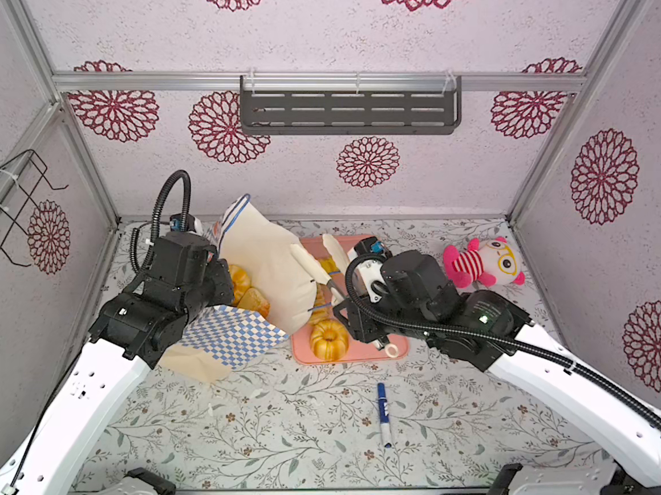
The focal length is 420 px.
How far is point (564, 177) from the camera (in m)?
1.063
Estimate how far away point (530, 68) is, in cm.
95.2
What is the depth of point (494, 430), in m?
0.859
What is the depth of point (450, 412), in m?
0.881
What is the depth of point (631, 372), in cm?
86.1
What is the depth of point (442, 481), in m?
0.797
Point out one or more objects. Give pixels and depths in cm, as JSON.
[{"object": "checkered paper bag", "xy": [214, 341], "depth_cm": 80.7}, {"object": "black wire rack", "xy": [2, 226], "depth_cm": 77.4}]
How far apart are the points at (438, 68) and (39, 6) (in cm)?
83.8
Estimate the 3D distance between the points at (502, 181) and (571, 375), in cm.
87.9
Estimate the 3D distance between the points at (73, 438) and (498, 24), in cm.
102.5
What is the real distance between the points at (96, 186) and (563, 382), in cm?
113.8
